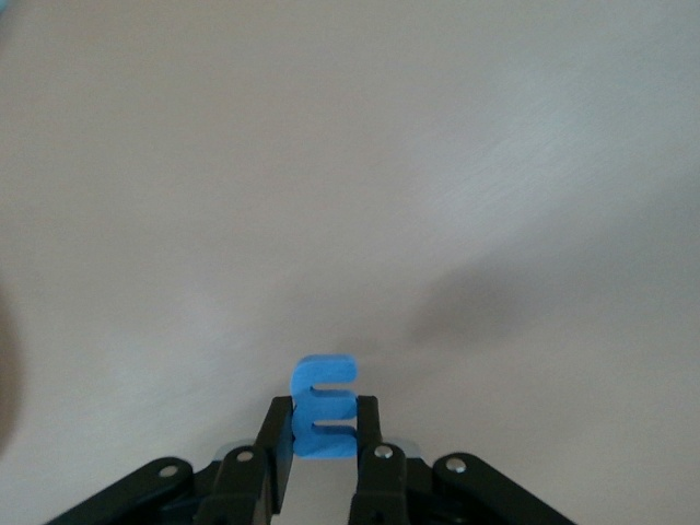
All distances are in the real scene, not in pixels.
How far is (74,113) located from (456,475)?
302mm

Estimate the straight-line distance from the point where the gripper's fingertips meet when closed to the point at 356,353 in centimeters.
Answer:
7.7

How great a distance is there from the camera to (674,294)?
0.207 meters

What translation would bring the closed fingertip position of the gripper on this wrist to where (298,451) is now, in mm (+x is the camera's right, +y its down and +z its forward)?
(-8, 3, -21)

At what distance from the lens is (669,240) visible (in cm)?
20.7

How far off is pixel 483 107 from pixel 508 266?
0.277 feet

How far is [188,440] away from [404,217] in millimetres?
189

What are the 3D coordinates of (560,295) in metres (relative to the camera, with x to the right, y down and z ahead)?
(0.107, 0.016, 0.217)

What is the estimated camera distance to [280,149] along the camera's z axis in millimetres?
244

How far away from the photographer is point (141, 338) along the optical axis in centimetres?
26.5

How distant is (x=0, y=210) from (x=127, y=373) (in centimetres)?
14.2

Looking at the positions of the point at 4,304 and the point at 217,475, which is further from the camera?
the point at 4,304

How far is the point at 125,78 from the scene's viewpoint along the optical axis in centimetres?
26.1

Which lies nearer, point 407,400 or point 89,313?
point 407,400

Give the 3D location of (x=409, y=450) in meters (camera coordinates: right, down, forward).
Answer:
(0.032, 0.102, 0.232)

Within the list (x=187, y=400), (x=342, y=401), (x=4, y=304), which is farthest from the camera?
(x=4, y=304)

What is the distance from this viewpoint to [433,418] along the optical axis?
23.1 centimetres

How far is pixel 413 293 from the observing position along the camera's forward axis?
0.232 metres

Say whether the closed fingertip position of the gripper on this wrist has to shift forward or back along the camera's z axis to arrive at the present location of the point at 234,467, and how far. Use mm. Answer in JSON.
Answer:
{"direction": "back", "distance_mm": 53}

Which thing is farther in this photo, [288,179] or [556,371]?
[288,179]

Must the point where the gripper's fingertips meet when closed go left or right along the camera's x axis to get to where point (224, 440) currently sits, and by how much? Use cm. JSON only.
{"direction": "left", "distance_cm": 6.7}

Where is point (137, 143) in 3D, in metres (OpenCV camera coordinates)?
(-0.134, -0.075, 0.261)

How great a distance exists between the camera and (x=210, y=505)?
89mm

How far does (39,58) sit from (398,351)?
0.295 metres

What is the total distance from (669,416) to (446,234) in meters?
0.143

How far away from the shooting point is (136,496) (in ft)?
0.323

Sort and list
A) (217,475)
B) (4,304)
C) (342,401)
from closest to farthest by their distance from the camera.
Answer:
(217,475) → (342,401) → (4,304)
